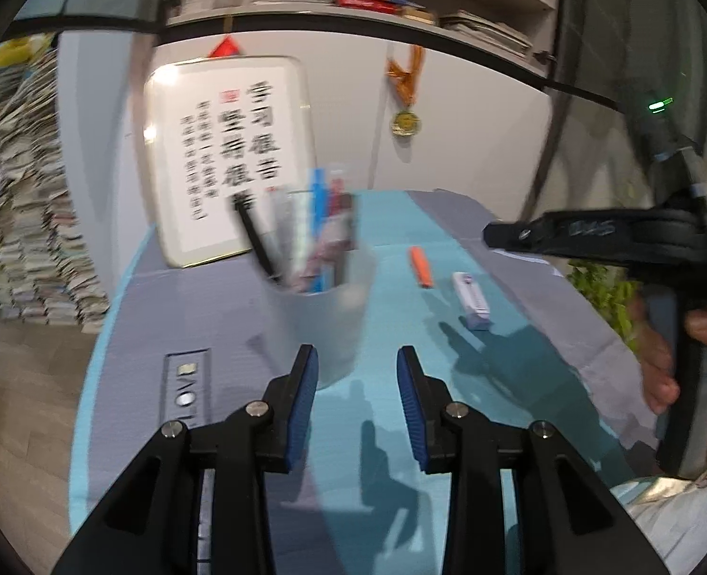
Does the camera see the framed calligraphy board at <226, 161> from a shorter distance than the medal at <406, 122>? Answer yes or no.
Yes
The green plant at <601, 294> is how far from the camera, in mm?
512 mm
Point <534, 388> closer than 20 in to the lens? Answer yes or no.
Yes
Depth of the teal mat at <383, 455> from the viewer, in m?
0.164 m
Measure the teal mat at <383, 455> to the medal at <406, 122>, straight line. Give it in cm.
64.1 cm
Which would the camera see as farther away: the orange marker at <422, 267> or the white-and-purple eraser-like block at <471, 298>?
The orange marker
